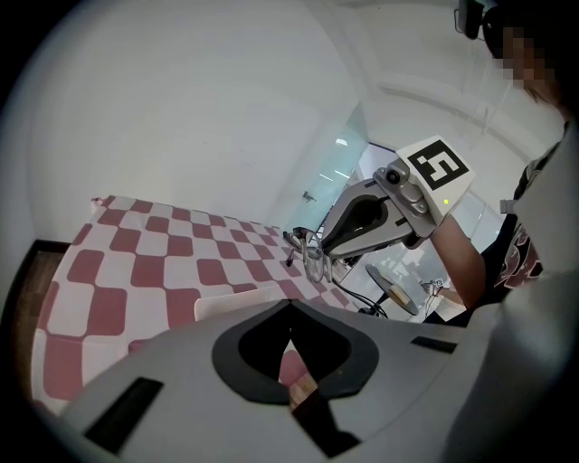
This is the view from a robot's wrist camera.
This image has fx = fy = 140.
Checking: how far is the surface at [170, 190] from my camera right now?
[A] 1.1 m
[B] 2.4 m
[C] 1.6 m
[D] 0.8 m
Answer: D
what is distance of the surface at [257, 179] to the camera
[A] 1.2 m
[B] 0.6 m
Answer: A
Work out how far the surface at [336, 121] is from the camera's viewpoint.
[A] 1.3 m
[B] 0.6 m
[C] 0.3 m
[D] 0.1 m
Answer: A
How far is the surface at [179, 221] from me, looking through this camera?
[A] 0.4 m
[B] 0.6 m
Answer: A
